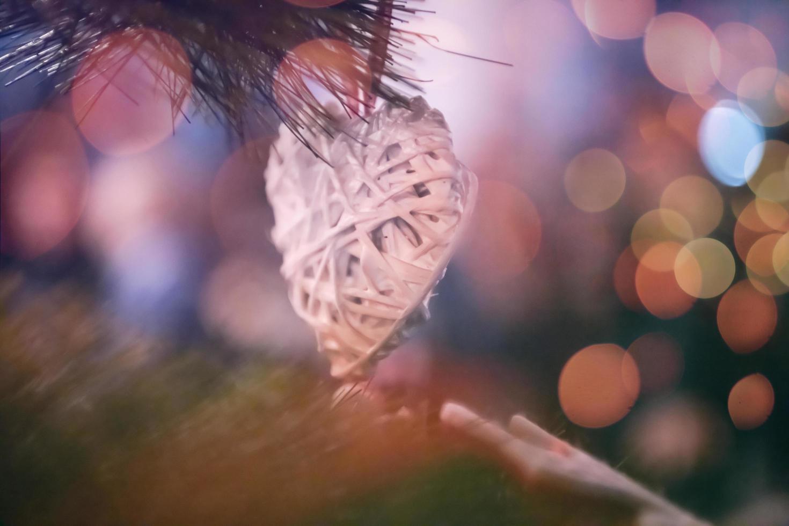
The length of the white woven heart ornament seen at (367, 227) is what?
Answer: 9.3 centimeters
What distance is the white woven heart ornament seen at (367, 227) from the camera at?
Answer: 20.5 centimeters
